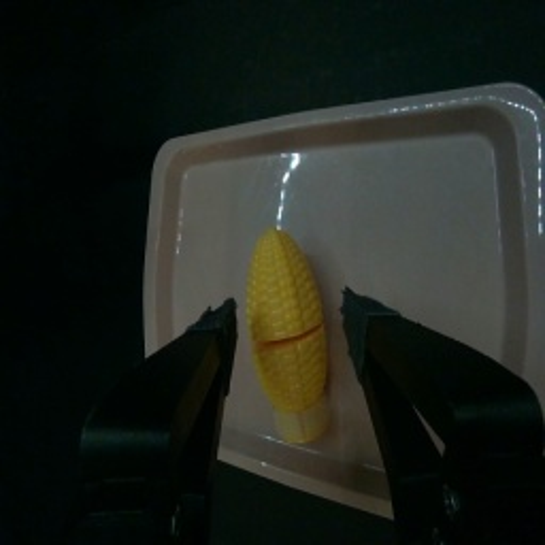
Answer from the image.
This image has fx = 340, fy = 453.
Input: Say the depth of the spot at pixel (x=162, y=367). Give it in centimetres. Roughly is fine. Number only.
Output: 9
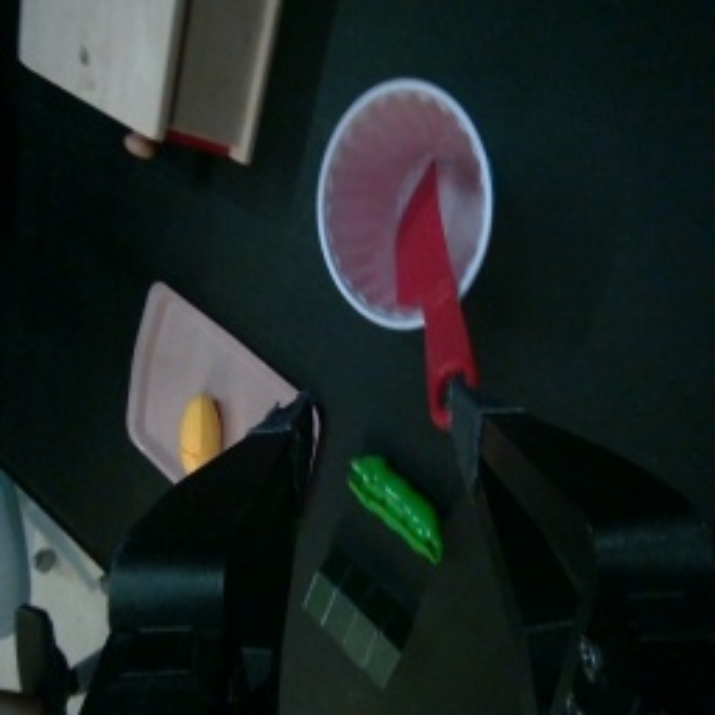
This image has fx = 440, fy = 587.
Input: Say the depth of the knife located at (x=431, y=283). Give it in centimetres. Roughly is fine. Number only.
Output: 24
